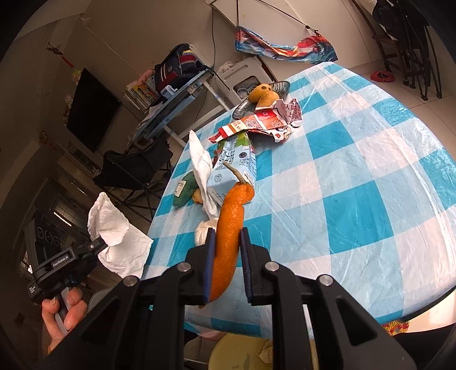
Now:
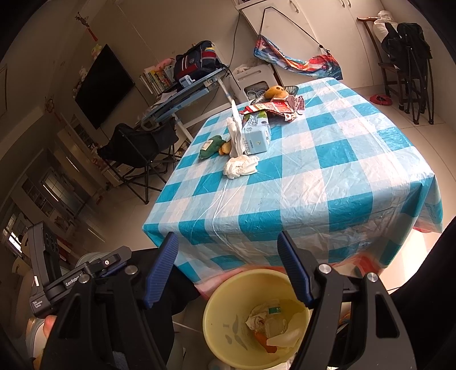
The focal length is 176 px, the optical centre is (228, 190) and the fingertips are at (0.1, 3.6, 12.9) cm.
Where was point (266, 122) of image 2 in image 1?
[246, 154]
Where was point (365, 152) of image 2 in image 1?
[405, 215]
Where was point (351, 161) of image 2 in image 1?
[382, 238]
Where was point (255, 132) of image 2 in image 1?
[226, 183]
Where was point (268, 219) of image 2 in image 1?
[246, 331]
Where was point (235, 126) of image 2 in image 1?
[202, 169]
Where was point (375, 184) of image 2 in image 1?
[412, 296]
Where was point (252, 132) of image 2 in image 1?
[222, 183]
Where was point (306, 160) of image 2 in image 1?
[309, 232]
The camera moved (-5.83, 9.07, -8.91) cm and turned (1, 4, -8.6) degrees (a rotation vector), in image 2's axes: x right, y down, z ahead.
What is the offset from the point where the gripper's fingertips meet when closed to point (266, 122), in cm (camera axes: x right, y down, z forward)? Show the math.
Same point in image 1: (246, 154)
Lens distortion: too large to triangulate
Estimated depth: about 31.0 cm
Right of the camera: about 7.2 cm
Down from the camera: about -12.9 cm
Offset = (right, down, depth) - fingertips = (7.2, -12.9, 31.0) - (0.1, 3.6, 12.9) = (7.1, -16.5, 18.1) cm
Would the fingertips close on that exact spot? no
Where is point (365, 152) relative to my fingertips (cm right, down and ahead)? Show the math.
Same point in image 1: (405, 215)
Lens distortion: too large to triangulate
Estimated depth: about 17.7 cm
Right of the camera: about 18.3 cm
Down from the camera: about -5.1 cm
Offset = (right, down, depth) - fingertips = (18.3, -5.1, 17.7) - (0.1, 3.6, 12.9) = (18.2, -8.7, 4.8) cm
Would the fingertips close on that exact spot? no
